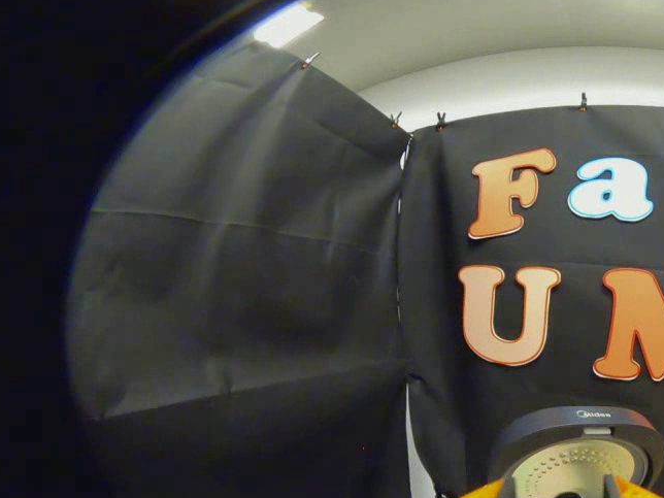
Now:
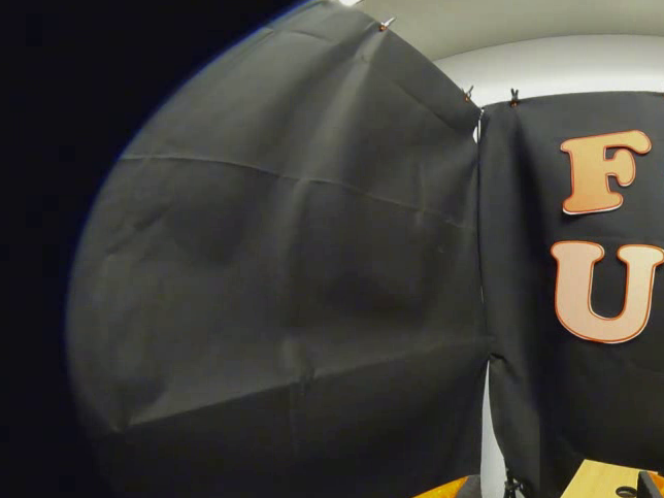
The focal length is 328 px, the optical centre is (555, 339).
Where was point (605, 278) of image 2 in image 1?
[505, 302]
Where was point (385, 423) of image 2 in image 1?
[298, 436]
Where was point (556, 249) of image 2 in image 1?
[462, 273]
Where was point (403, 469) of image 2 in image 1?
[320, 479]
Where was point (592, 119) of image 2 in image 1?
[506, 139]
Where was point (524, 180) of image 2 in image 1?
[441, 205]
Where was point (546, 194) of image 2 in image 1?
[457, 218]
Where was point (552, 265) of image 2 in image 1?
[459, 289]
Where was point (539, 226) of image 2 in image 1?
[451, 250]
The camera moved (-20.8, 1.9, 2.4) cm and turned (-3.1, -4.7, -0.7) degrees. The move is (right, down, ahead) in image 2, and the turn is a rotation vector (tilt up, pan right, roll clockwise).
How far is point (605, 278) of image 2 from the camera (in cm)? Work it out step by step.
In image 1: (505, 302)
Lens distortion: too large to triangulate
Depth by eye ≈ 91.1 cm
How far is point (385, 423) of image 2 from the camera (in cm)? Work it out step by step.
In image 1: (298, 436)
Lens distortion: too large to triangulate
Depth by eye ≈ 63.0 cm
